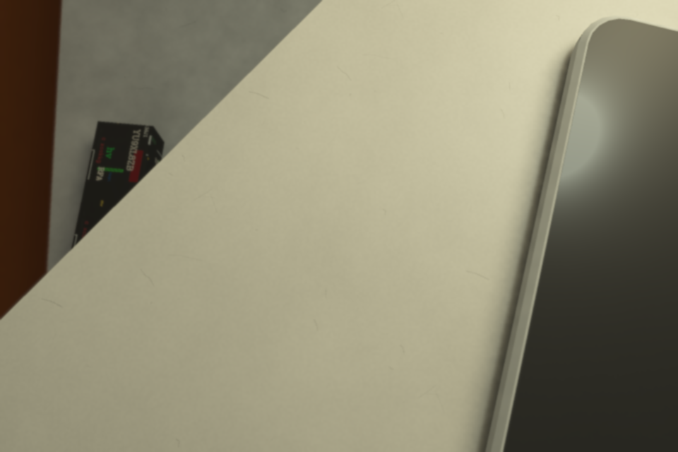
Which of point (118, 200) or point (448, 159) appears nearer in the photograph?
point (448, 159)

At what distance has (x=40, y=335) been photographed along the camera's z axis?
0.485 ft

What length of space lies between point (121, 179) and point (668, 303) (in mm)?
435

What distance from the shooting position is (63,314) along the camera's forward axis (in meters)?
0.15

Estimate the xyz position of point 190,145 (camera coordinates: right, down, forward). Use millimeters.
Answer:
(-37, -20, 160)

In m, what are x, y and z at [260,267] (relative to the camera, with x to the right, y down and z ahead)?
(-0.018, 0.010, 0.152)

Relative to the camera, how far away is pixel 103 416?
0.470 feet

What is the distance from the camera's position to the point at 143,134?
1.672 feet

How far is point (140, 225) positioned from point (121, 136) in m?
0.38

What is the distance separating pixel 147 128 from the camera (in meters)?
0.51

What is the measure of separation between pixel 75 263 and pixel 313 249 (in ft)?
0.18

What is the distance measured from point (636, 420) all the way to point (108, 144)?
1.498 feet

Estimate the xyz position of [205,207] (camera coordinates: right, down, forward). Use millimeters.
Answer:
(-32, -4, 156)

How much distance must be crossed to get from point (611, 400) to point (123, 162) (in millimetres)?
439

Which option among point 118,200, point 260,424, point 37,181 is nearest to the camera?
point 260,424

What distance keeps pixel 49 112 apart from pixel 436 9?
0.95 metres

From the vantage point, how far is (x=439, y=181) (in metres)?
0.16

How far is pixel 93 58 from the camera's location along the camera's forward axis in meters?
0.57

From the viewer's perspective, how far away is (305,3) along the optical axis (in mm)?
580

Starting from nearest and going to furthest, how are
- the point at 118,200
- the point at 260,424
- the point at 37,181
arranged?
the point at 260,424, the point at 118,200, the point at 37,181

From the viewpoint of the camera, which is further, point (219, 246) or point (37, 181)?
point (37, 181)

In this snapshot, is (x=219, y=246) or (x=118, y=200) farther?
(x=118, y=200)

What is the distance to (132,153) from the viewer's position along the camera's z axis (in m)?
0.51
